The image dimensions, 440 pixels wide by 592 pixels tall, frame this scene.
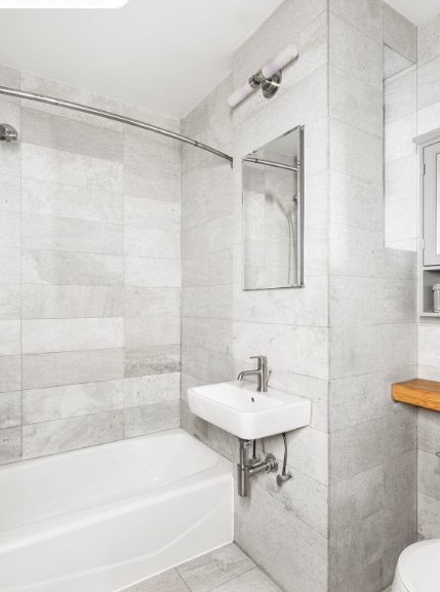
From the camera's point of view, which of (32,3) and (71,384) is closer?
(32,3)

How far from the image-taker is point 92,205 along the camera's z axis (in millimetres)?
2260

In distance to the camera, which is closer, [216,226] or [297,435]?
[297,435]

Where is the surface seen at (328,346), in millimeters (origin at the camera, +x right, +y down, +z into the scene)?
(419, 201, 1432)

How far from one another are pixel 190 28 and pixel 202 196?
2.73 feet

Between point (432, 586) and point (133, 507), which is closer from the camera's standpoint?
point (432, 586)

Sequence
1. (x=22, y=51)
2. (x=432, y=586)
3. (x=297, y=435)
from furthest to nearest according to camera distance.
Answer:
(x=22, y=51)
(x=297, y=435)
(x=432, y=586)

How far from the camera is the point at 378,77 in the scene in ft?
5.50

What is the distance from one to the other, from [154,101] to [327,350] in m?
1.96

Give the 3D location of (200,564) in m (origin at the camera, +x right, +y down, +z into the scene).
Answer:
(-0.10, 1.35, 1.73)

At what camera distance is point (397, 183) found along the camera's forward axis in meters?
1.76

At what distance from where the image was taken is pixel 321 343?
4.78ft

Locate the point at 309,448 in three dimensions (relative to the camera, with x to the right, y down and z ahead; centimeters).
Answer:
(37, 64, 149)

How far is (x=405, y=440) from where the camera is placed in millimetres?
1706

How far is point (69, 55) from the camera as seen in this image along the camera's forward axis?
2.00m

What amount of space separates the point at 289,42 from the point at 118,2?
0.75 metres

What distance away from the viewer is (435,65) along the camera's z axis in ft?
5.89

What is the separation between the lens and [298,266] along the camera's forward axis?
5.20 feet

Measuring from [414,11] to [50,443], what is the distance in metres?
2.84

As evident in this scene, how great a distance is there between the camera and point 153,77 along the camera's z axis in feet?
7.22

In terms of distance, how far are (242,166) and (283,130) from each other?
1.05 feet

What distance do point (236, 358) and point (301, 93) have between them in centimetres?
124

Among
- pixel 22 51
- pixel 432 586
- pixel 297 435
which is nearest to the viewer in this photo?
pixel 432 586
